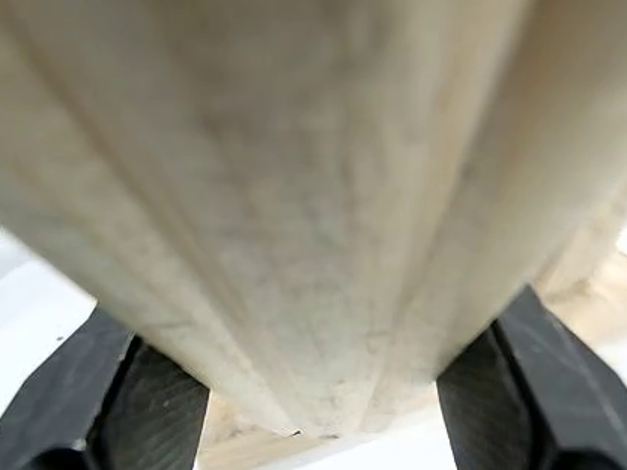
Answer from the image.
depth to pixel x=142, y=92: 41 mm.
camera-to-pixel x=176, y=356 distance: 71 mm.
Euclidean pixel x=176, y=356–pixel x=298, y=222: 34 mm.
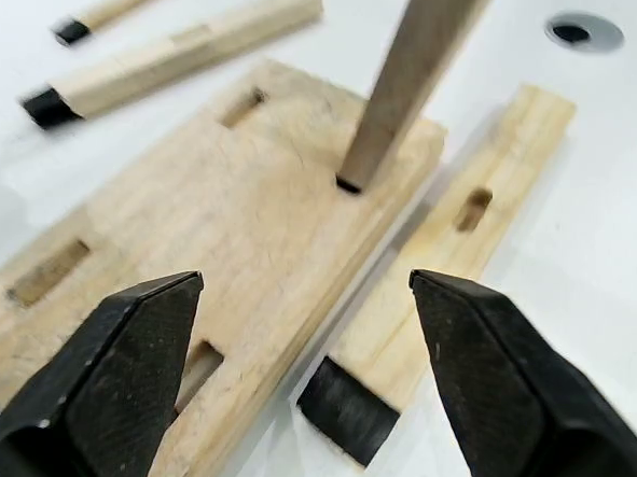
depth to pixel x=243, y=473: 136 mm.
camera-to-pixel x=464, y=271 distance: 164 mm.
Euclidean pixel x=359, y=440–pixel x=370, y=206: 114 mm.
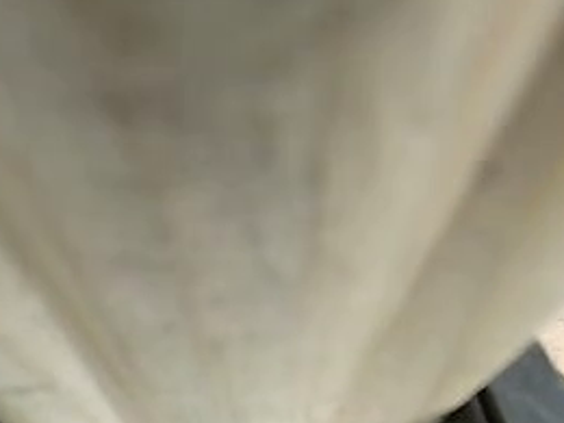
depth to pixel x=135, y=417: 64 mm.
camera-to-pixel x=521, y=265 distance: 56 mm.
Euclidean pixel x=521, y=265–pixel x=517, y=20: 21 mm.
